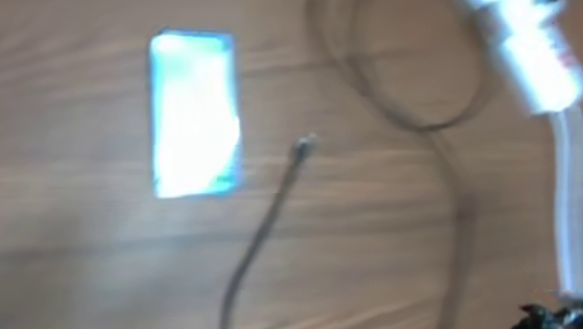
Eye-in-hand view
point column 416, row 55 z distance from camera (centimetres)	57.4
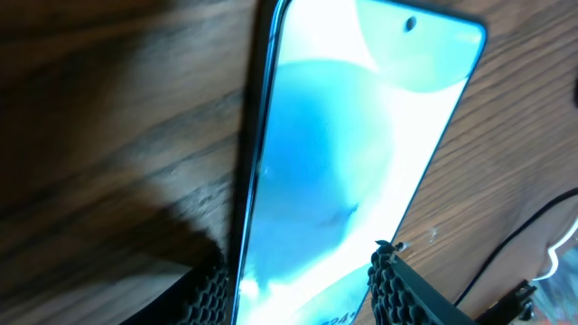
point column 99, row 248 z distance from camera (centimetres)	7.3
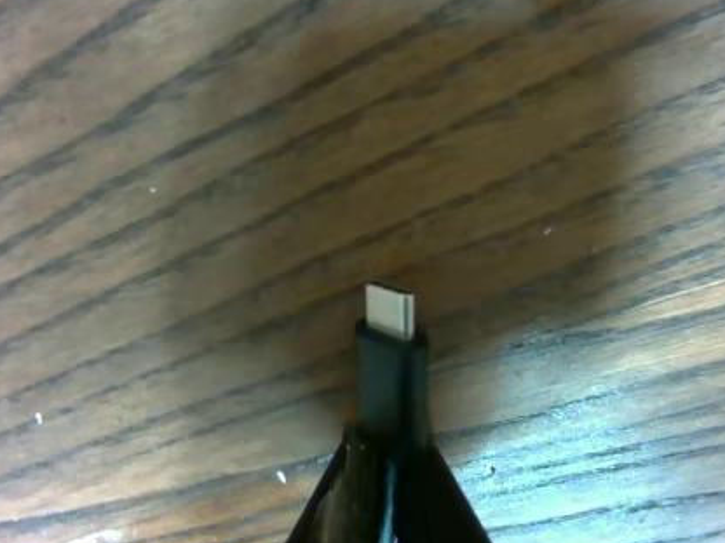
point column 363, row 232 z distance from camera (centimetres)	8.4
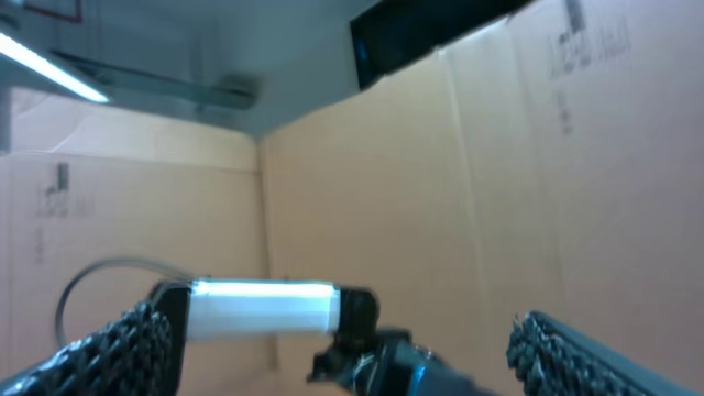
point column 238, row 180 z distance from camera (centimetres)	96.0
